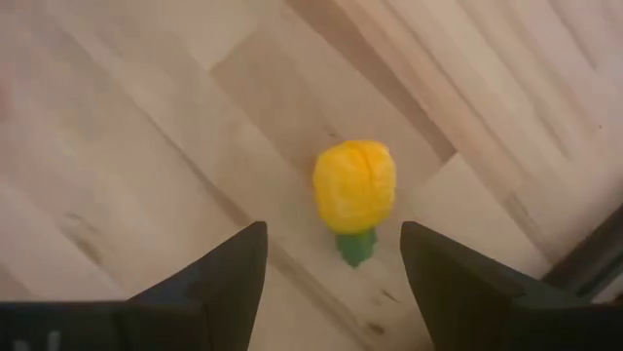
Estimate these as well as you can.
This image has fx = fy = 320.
Estimate the distance from the camera to the green stem at (356, 248).
A) 357 mm
B) 105 mm
C) 194 mm
D) 656 mm
=> C)
What's the distance to the spot at (295, 292) from the camera position?
A) 99 mm
B) 228 mm
C) 150 mm
=> B)
Can you measure the green stem at (356, 248) to the spot at (345, 45)?
A) 74 mm
B) 244 mm
C) 444 mm
D) 134 mm
=> D)
In the actual world, the spot at (295, 292) is how far from the spot at (103, 268)?
A) 216 mm
B) 132 mm
C) 352 mm
=> B)
